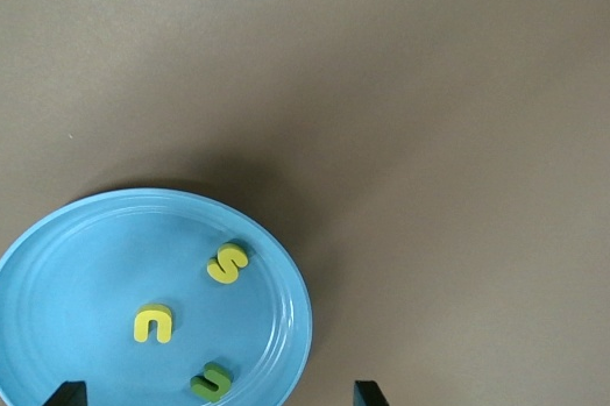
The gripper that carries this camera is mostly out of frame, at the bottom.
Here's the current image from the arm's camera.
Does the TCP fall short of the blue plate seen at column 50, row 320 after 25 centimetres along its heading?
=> No
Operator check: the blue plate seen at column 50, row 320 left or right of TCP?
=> left
